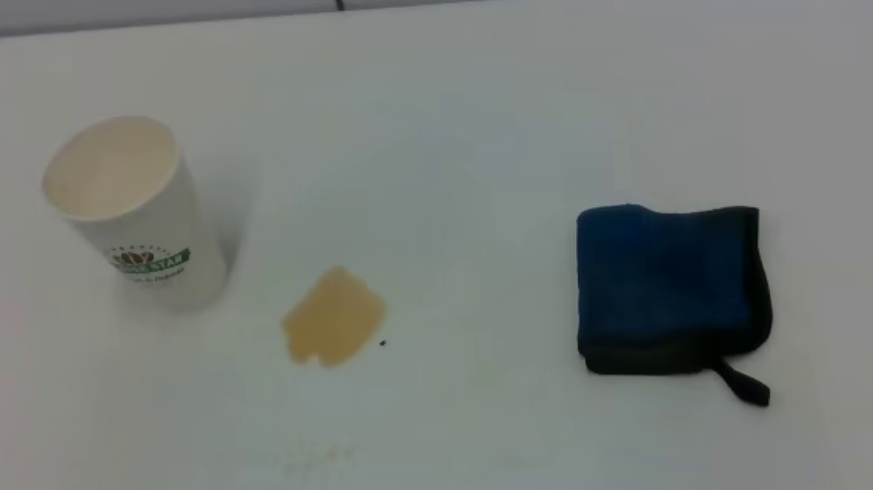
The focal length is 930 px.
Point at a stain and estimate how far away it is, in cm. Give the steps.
Location: (332, 317)
Opposite edges: (297, 362), (366, 285)
Span in the image = sqrt((366 - 297)**2 + (362 - 285)**2) = 103 px
Physical span ~ 6.9 cm
Depth = focal length * physical span / span in the image = 930 * 6.9 / 103 = 62.3 cm
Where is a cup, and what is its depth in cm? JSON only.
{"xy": [132, 208], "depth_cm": 52.4}
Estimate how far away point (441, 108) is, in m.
0.692
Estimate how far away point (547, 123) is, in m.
0.664
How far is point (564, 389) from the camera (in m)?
0.550
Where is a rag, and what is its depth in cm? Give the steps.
Location: (670, 286)
Opposite edges: (578, 303), (771, 306)
Span in the image = sqrt((771 - 578)**2 + (306 - 303)**2) = 193 px
Physical span ~ 10.9 cm
Depth = focal length * physical span / span in the image = 930 * 10.9 / 193 = 52.5 cm
